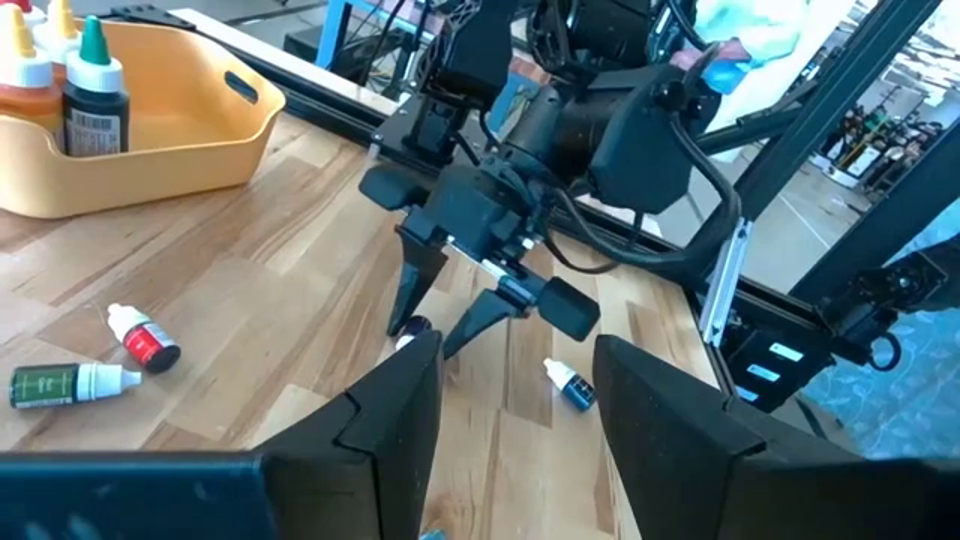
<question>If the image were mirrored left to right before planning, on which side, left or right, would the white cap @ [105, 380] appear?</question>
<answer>right</answer>
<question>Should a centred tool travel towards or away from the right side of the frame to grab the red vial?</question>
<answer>away from</answer>
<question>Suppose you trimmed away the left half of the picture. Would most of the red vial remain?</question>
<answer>no</answer>
